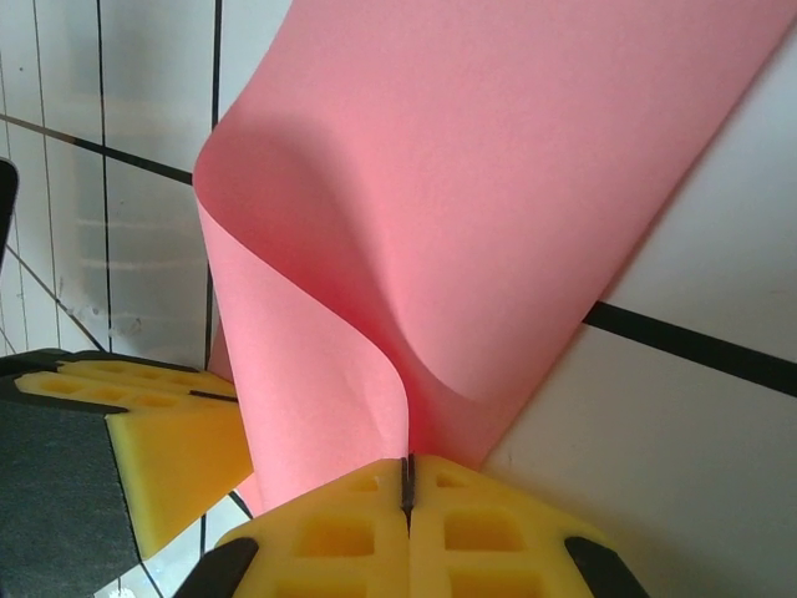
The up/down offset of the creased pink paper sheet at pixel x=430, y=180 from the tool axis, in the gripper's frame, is 5cm up.
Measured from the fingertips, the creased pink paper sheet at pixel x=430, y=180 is 6cm away.
